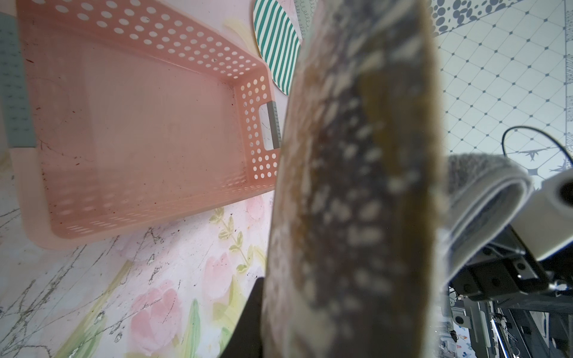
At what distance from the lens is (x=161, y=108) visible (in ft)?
0.906

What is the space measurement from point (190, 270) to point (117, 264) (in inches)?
3.51

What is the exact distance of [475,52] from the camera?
0.545 metres

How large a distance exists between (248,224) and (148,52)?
0.959 ft

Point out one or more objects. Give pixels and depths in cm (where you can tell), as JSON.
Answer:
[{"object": "pink perforated basket", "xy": [139, 124], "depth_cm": 25.2}, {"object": "blurred plate", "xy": [356, 186]}]

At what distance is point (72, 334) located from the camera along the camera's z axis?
189mm

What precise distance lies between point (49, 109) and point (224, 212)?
230 millimetres

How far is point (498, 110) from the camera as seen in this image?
1.815 ft

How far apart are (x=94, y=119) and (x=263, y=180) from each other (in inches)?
9.62

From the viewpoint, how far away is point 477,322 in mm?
598

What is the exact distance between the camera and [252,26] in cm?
47.2

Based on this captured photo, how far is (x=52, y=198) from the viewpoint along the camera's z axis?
0.187 meters

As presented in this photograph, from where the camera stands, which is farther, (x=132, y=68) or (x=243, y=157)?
(x=243, y=157)

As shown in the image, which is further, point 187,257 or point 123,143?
point 187,257

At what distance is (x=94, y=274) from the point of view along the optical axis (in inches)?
8.10

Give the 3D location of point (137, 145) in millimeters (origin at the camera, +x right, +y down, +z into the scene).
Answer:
(-178, -33, 247)

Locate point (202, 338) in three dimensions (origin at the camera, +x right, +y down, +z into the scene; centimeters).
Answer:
(-11.4, 22.1, 28.8)

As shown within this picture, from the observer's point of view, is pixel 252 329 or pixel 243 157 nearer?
pixel 252 329
